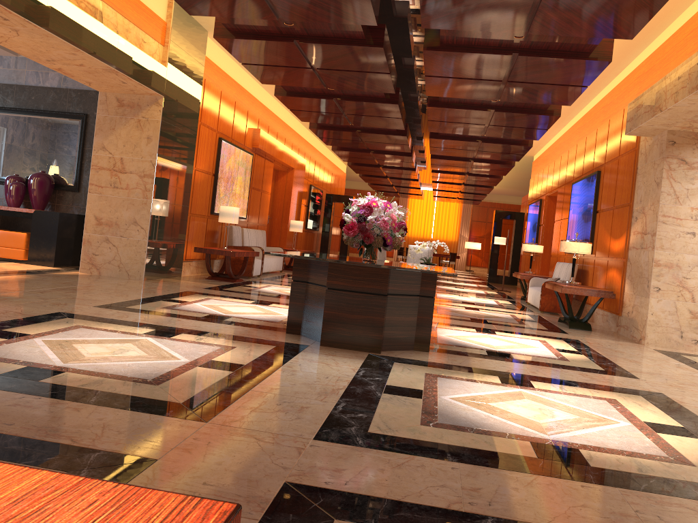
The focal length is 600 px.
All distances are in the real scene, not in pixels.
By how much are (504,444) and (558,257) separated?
36.5 ft

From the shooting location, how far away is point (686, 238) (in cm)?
755

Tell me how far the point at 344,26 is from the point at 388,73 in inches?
60.8

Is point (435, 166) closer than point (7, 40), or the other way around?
point (7, 40)

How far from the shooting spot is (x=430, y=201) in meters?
32.3

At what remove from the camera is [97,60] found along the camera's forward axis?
725 cm

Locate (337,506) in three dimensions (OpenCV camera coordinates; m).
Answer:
(-0.04, 0.93, 2.08)

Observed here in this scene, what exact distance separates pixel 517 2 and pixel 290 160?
10976 millimetres

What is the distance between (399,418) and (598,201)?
840 centimetres

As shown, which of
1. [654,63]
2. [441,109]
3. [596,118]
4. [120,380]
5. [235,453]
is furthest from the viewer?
[596,118]

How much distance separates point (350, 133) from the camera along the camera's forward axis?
13.4 metres

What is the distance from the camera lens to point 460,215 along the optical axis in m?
32.2

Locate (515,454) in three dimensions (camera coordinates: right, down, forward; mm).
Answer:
(781, 1019, 2831)

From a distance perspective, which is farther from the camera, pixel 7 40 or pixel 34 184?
pixel 34 184

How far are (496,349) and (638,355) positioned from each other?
73.9 inches

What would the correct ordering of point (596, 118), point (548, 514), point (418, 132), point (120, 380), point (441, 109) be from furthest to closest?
point (418, 132) > point (596, 118) > point (441, 109) > point (120, 380) > point (548, 514)

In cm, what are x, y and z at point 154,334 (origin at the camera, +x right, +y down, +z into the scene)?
(-155, 78, 482)

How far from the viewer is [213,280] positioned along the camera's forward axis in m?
10.2

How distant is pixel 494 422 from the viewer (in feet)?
10.9

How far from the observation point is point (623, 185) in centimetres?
906

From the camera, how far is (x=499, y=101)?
9634mm

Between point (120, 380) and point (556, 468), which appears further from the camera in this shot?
point (120, 380)

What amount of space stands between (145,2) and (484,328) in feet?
20.7
